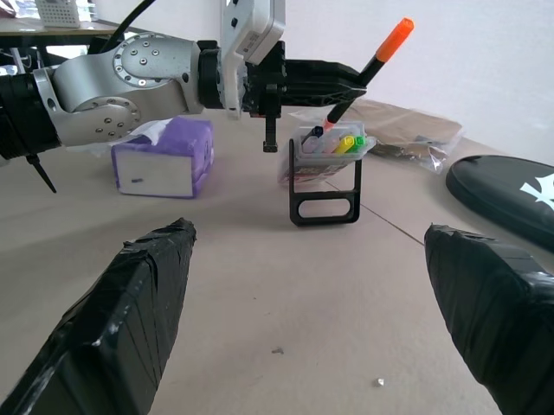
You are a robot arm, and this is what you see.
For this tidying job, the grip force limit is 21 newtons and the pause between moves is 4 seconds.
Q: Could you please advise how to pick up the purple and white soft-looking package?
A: Grip its sides gently, without crushing it.
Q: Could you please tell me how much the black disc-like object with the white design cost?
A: Sorry, the photo can't show its price.
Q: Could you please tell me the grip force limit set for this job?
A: 21 newtons
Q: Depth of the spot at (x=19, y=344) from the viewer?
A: Approximately 9.1 inches.
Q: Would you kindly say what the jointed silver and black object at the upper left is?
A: It is a robotic arm.
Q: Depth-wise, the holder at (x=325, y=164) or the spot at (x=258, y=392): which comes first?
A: The nearer one is the spot at (x=258, y=392).
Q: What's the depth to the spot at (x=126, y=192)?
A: It's 15.3 inches away.
